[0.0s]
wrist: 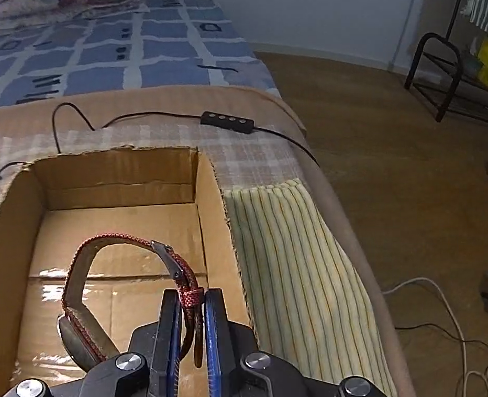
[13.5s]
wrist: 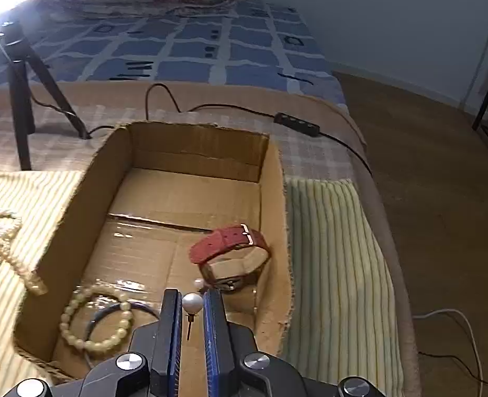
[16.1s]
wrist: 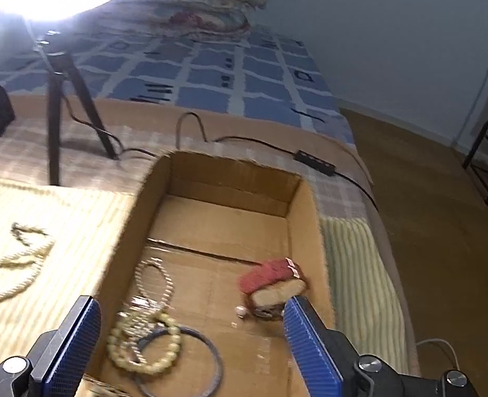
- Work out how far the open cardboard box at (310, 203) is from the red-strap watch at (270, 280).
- Approximately 11.1 centimetres.
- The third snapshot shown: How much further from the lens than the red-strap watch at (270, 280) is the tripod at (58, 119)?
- Approximately 7.7 centimetres.
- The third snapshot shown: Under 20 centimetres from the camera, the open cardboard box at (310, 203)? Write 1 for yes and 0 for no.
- 0
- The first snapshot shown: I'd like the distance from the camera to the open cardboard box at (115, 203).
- Approximately 28.6 centimetres.
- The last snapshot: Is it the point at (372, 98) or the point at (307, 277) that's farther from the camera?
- The point at (372, 98).
